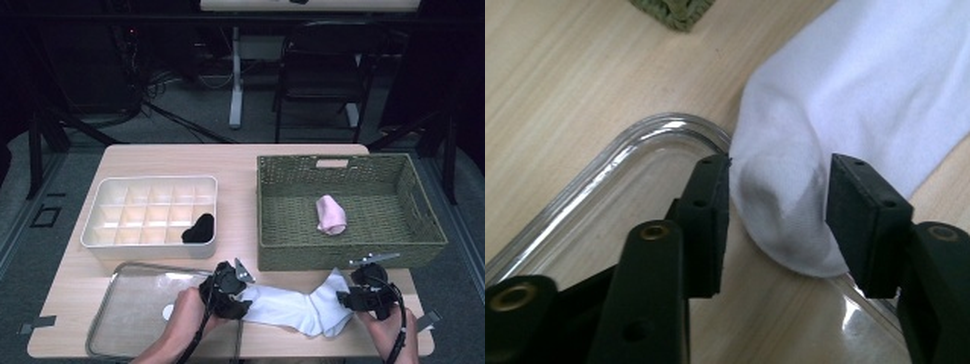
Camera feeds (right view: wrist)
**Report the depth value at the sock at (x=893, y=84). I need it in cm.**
The depth is 12.6 centimeters.

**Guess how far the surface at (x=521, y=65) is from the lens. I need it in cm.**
14.8 centimeters or so.

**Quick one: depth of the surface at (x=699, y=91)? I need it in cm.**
13.9 centimeters.

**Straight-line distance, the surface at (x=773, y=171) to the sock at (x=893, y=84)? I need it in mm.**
Looks like 68 millimeters.

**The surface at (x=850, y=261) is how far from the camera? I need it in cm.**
Estimated at 8.5 centimeters.

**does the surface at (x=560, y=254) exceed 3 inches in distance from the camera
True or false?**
true

